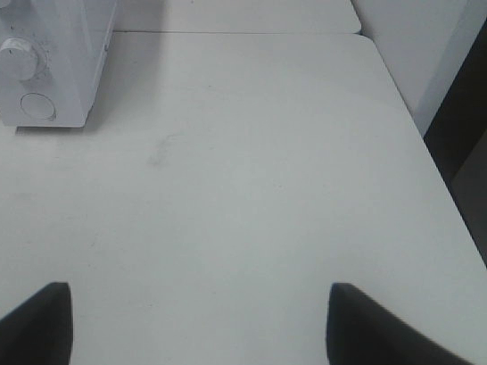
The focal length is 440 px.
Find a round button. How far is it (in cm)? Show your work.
Location: (38, 107)
Edge pixels: (20, 106), (53, 106)
Apparent size = 53 - 20 = 33 px
True size ≈ 3.6 cm
Depth = focal length × true size / apparent size = 440 × 3.6 / 33 = 48.0 cm
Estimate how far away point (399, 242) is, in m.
0.437
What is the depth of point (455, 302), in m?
0.395
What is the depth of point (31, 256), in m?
0.418
